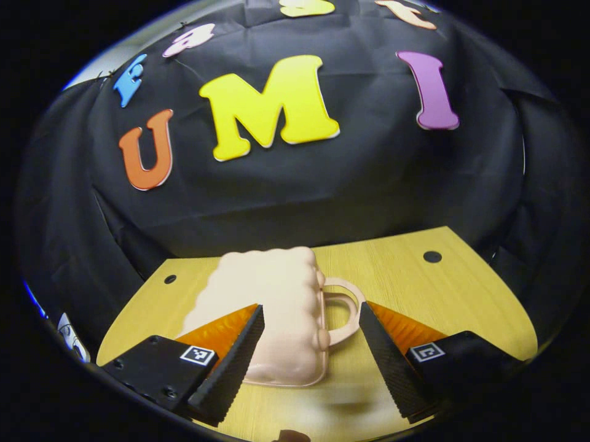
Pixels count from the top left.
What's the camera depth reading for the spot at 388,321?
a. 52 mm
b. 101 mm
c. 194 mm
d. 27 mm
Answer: b
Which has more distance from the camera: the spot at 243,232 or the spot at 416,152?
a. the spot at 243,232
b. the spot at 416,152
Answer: a
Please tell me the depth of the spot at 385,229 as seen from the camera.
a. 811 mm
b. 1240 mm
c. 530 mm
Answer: c
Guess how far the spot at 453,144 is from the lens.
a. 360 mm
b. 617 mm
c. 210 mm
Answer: a
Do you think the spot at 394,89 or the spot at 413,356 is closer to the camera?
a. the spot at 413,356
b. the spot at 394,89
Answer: a
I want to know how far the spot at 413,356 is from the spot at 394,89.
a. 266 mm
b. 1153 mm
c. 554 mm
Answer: c
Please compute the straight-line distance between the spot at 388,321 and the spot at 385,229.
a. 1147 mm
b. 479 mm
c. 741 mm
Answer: b
